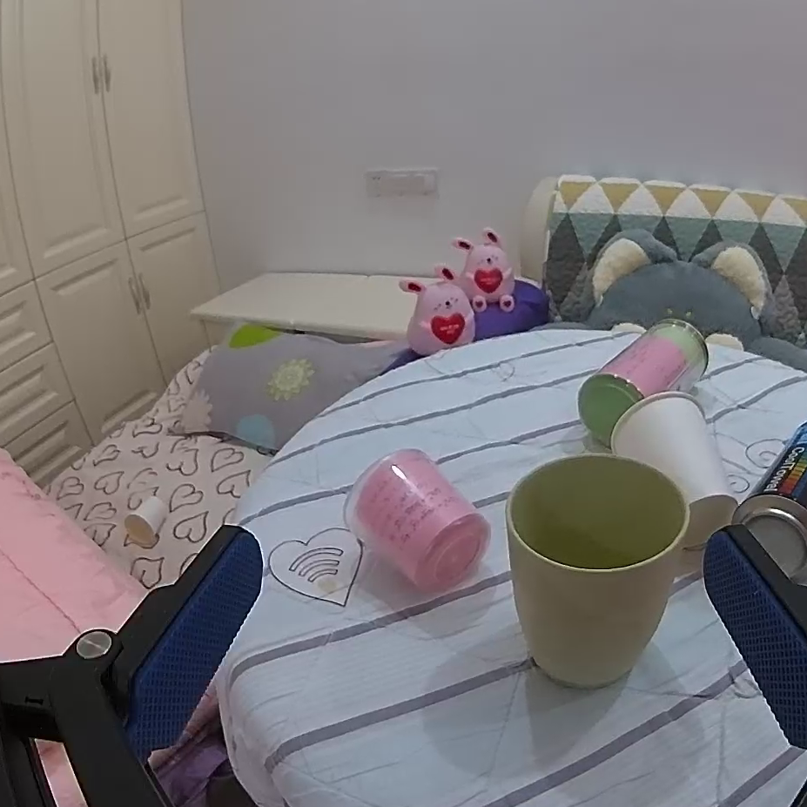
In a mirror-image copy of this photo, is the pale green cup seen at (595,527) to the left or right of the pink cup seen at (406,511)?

Left.

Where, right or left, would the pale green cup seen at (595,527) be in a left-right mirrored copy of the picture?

Left.

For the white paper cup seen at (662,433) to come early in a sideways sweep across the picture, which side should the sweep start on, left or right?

Right.

